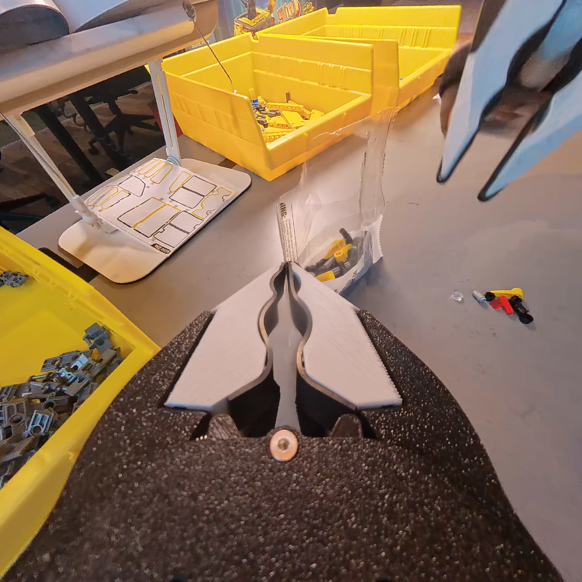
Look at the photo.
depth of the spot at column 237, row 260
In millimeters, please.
approx. 264 millimeters
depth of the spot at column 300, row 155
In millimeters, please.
approx. 344 millimeters
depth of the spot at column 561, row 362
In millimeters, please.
approx. 173 millimeters
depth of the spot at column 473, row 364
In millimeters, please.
approx. 179 millimeters
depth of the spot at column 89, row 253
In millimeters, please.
approx. 288 millimeters
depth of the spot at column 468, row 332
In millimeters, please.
approx. 193 millimeters
